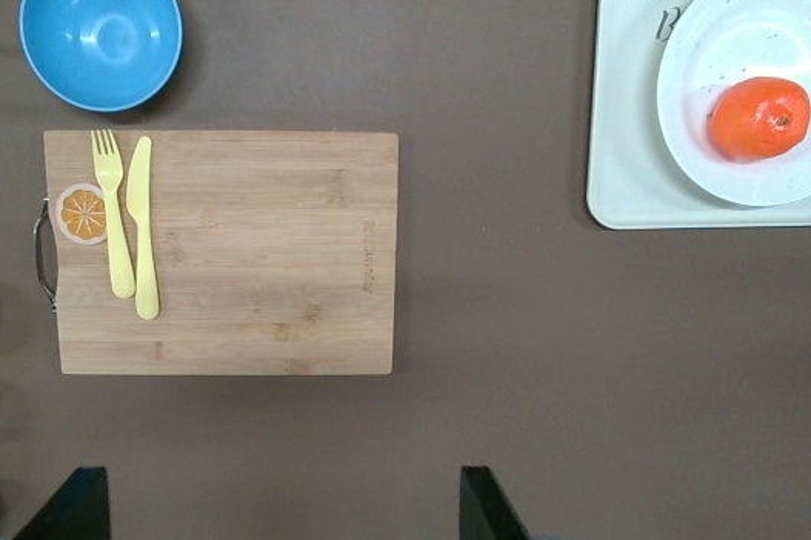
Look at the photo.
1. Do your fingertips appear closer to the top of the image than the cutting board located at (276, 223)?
no
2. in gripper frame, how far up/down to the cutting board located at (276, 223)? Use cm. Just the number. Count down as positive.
-5.5
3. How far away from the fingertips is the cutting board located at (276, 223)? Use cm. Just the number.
41.5
